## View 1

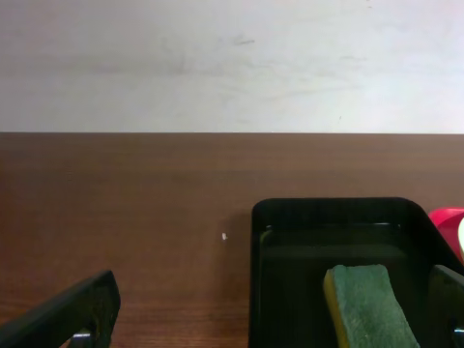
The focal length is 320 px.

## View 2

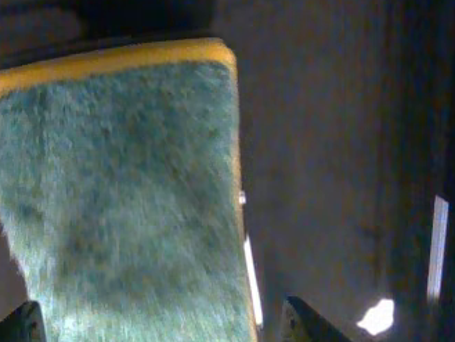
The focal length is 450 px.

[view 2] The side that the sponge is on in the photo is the left.
